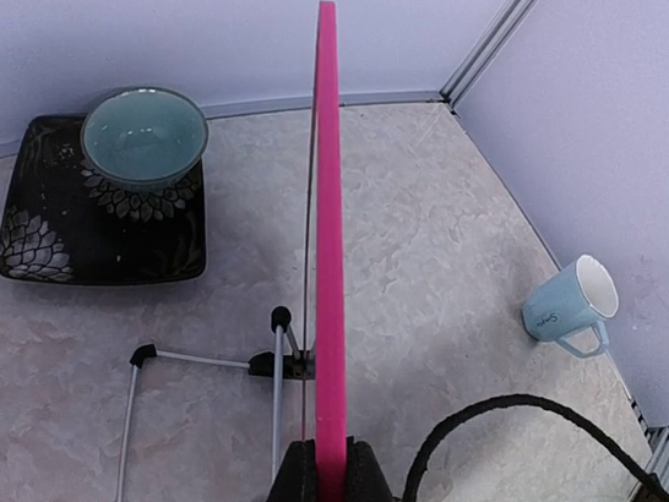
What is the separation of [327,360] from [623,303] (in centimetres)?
70.6

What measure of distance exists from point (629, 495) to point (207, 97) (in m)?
0.801

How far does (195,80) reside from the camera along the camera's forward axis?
1.542 feet

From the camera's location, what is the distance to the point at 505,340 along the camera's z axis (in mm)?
498

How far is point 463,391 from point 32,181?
0.493 m

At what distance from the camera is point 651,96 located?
48.2 cm

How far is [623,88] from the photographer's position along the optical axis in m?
0.515

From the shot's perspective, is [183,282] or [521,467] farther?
[521,467]

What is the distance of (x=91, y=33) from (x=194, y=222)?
22.0cm

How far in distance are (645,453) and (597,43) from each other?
63.7 cm

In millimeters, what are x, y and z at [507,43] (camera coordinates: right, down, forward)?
(303, -358, 652)

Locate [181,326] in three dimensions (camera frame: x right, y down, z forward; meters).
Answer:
(-0.133, 0.066, 0.360)

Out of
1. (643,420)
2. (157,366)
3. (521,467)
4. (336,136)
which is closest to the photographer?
(336,136)

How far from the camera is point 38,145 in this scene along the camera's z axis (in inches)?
14.19

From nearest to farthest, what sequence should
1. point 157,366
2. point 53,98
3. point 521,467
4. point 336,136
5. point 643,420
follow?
1. point 336,136
2. point 157,366
3. point 53,98
4. point 521,467
5. point 643,420

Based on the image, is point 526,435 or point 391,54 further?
point 391,54

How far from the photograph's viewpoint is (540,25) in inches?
23.25

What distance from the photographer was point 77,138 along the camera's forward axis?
390 mm

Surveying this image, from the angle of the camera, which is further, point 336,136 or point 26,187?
point 26,187

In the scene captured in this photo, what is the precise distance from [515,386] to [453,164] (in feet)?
1.108

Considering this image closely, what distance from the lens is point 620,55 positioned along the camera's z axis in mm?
500

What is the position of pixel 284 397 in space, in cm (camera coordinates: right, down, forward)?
(-4.3, 12.8, 36.4)

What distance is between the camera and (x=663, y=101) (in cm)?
46.9
